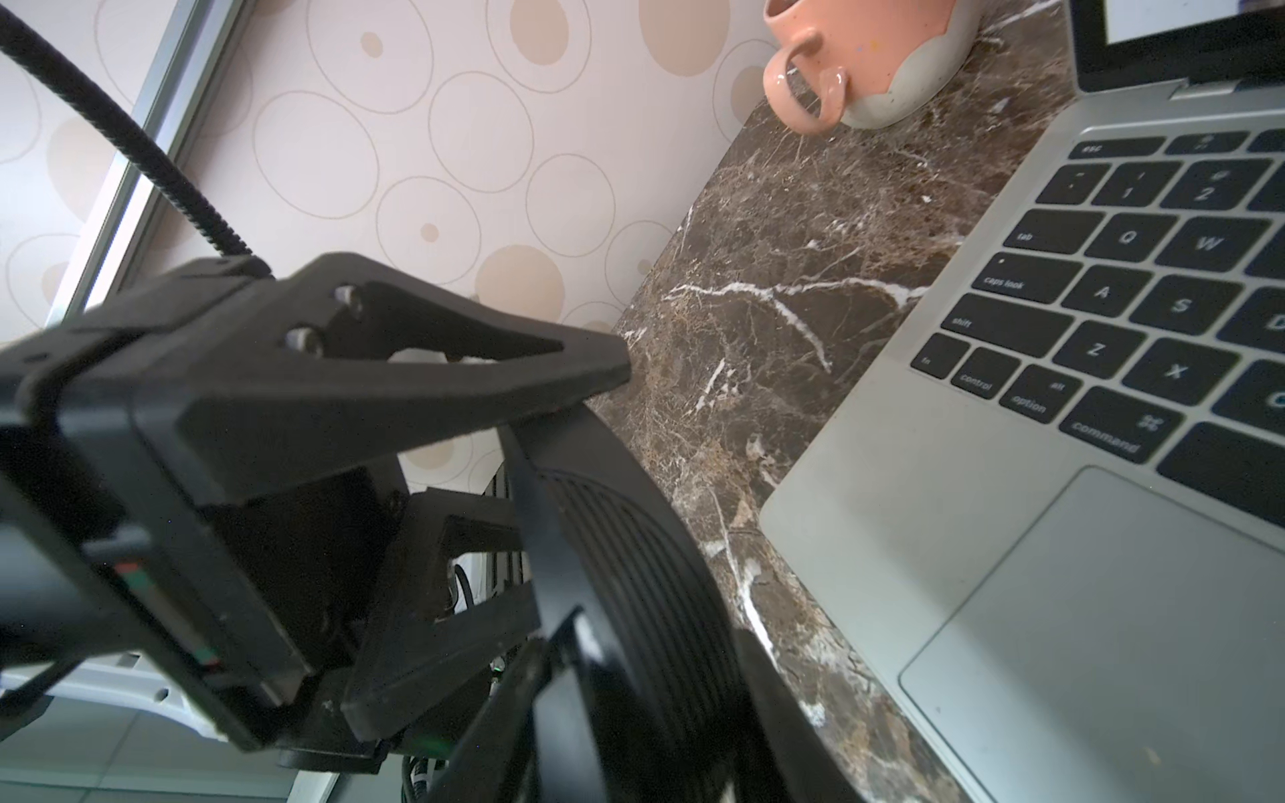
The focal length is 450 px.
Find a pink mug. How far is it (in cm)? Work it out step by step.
Position in the image: (877, 54)
Edges: (766, 67), (958, 67)
Span in pixels = 958 - 766 = 192 px
True span ≈ 10.9 cm
Distance from the camera = focal length × true span / span in pixels = 450 × 10.9 / 192 = 25.5 cm
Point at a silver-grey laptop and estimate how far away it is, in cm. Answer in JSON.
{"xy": [1024, 516], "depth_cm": 13.8}
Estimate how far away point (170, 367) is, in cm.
6.6
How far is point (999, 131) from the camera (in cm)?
21.6
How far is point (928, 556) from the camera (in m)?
0.154
